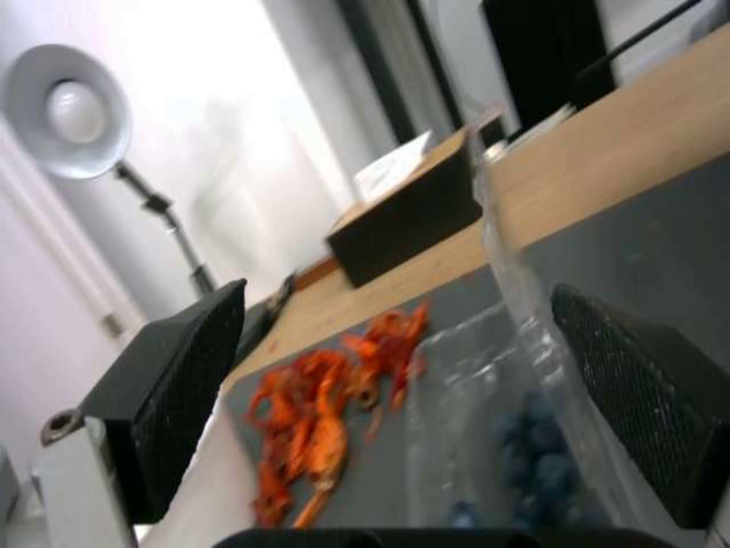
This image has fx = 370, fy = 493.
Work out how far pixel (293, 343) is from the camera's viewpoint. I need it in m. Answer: About 0.591m
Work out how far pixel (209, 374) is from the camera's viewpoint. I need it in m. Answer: About 0.095m
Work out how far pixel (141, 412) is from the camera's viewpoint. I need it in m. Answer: About 0.070m
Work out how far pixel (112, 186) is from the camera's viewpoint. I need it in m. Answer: About 0.920m
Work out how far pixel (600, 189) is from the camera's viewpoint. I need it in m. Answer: About 0.363m
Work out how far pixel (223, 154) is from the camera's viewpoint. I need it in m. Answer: About 0.774m
